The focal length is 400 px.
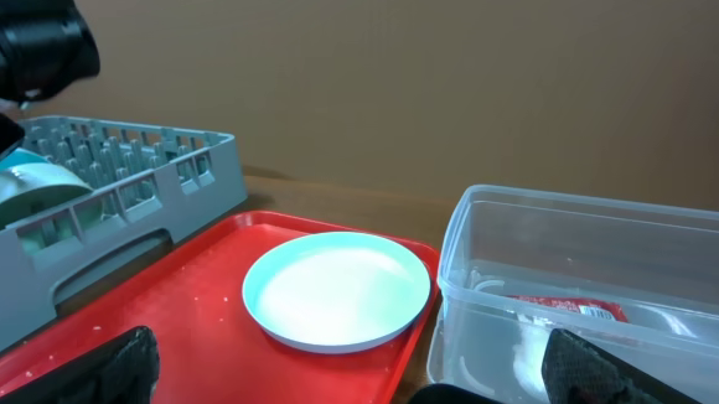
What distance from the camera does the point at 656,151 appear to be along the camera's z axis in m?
0.498

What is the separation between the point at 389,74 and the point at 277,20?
193 millimetres

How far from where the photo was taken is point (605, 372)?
0.074 metres

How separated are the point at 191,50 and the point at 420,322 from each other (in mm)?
590

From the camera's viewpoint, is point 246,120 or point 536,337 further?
point 246,120

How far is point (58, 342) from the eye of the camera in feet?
1.144

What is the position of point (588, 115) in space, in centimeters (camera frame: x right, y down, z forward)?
(28.7, -10.8, 50.8)

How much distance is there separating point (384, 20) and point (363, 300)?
14.78 inches

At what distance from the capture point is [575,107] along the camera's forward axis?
50.8 cm

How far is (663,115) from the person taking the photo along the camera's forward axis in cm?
48.0

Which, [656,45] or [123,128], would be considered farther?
[123,128]

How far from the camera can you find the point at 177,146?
657 millimetres

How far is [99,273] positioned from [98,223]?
0.183ft

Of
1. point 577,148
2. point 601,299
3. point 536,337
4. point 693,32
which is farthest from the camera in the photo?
point 577,148

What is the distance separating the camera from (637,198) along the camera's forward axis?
52.7cm

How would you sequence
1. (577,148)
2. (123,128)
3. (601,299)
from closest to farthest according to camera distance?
(601,299), (577,148), (123,128)

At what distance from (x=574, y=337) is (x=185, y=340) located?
34.9 centimetres

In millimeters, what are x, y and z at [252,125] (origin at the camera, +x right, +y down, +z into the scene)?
(-186, -132, 692)

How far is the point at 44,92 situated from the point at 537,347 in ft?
1.232

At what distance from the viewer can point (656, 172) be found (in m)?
0.508

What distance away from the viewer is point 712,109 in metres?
0.462

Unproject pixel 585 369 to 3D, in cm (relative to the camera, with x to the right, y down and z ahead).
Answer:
(4.5, 3.3, 8.0)
